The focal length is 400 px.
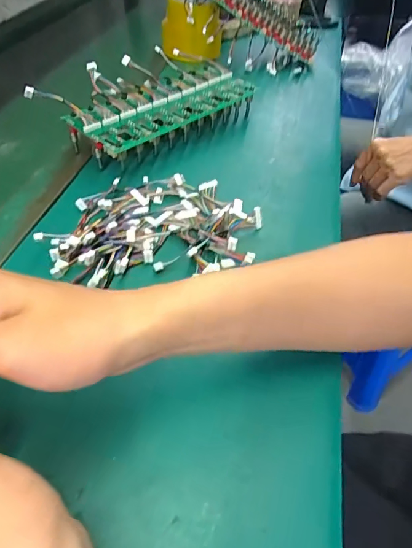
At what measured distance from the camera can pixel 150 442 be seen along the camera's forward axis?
0.28 m

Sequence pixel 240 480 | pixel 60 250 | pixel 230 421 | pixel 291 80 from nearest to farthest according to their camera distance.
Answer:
pixel 240 480 → pixel 230 421 → pixel 60 250 → pixel 291 80

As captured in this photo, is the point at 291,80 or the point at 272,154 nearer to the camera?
the point at 272,154

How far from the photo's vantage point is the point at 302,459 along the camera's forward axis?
274 millimetres

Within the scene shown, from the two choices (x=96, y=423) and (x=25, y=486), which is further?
(x=96, y=423)

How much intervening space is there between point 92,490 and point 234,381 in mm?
115

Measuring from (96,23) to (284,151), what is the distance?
1.05 meters

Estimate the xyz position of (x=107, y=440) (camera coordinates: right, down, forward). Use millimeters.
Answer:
(-63, 107, 274)

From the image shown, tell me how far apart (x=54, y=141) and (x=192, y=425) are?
0.39m

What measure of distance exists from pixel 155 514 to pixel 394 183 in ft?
1.62

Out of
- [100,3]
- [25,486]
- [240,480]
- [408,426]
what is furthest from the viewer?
[100,3]

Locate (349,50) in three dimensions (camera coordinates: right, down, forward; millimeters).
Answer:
(456, -711, 1215)

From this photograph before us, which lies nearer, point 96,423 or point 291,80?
point 96,423

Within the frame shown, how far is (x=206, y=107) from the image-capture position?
50.7 cm

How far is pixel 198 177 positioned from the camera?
50.8 cm

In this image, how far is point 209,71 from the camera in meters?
0.58

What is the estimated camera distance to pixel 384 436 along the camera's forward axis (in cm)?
44.9

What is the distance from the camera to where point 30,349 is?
19.4cm

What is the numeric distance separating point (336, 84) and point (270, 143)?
22.3 centimetres

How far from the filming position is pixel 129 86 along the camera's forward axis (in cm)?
53.0

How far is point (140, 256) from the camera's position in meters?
0.38

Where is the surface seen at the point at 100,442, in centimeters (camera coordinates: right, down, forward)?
(-6.7, 10.7, 27.3)

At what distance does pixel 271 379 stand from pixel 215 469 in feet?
0.25
